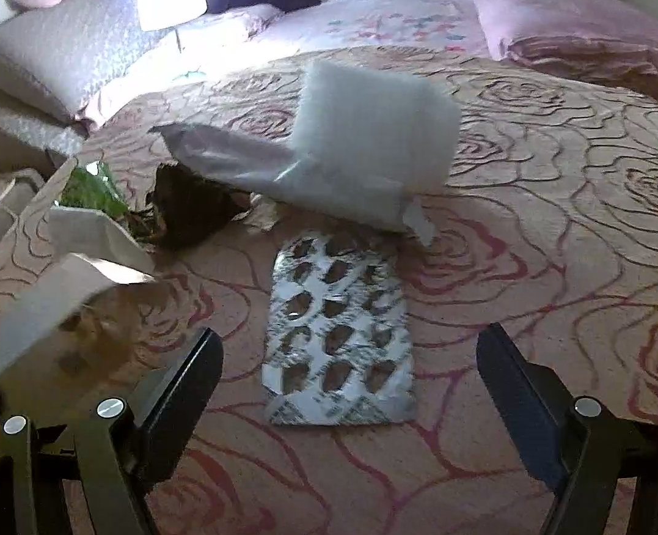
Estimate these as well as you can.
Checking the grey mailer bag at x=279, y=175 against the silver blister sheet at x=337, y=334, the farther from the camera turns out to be the grey mailer bag.
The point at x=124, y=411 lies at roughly 7.0 centimeters from the camera.
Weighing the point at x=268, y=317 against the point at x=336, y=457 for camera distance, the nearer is the point at x=336, y=457.
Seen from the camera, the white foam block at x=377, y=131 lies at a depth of 14.2 centimeters.
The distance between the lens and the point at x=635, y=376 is 11.4 centimeters.
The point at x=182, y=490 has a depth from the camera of 11.6 centimeters.
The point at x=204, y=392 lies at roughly 9.6 centimeters from the camera.
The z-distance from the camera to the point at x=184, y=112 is 31.4 centimeters.
